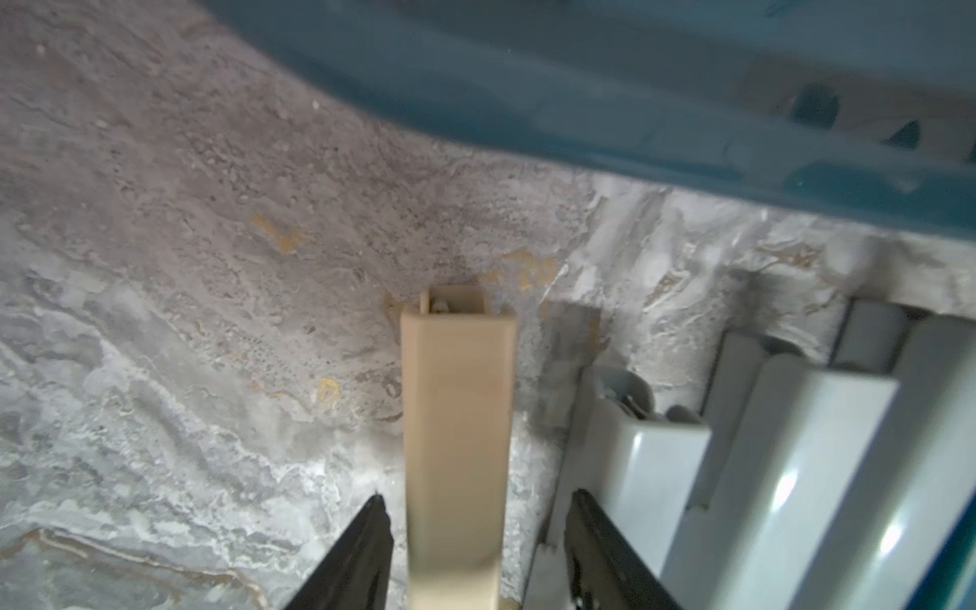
Q1. My fingers vs the beige bar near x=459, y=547: how far apart, left to right? (in cm)
A1. left by 0.6 centimetres

Q2. Work out how far the beige bar is from the camera's viewpoint.
A) 4.7 centimetres
B) 9.3 centimetres
C) 6.6 centimetres
A2. B

